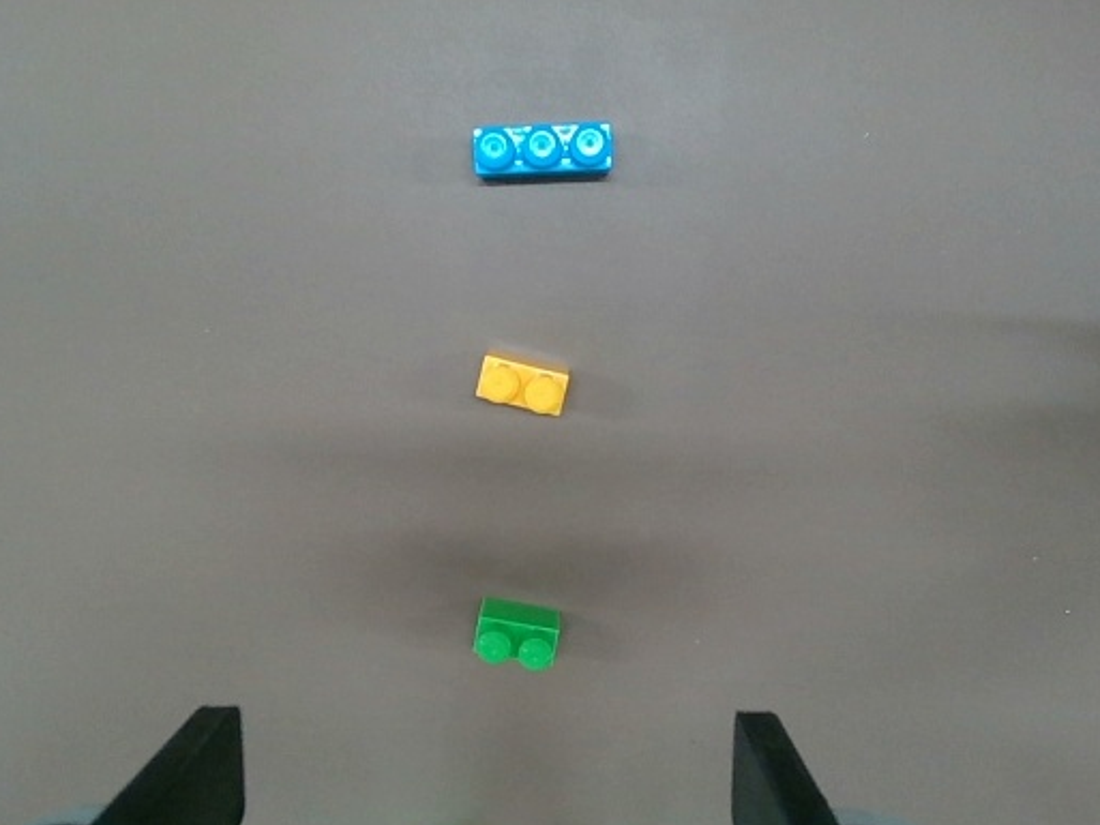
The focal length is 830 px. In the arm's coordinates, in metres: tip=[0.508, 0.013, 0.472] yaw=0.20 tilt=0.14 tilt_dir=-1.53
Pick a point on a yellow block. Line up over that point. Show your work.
Yellow block: at (522, 384)
Spot straight below the gripper: (545, 353)
Offset right in the picture ~ -0.017 m
Offset up in the picture ~ -0.017 m
Picture right, in the arm's axes = (cos(yaw), sin(yaw)) = (cos(0.20), sin(0.20)) = (0.980, 0.199)
Picture up, in the arm's axes = (-sin(yaw), cos(yaw)) = (-0.199, 0.980)
Move = offset right * picture right + offset up * picture up = -0.017 * (0.980, 0.199) + (-0.017) * (-0.199, 0.980) = (-0.013, -0.020) m
Target = tip + move = (0.508, 0.013) + (-0.013, -0.020) = (0.495, -0.007) m
Length of the move = sqrt((-0.013)**2 + (-0.020)**2) = 0.024 m
Lined up already (within 0.02 m)? 0.024 >= 0.02, so no
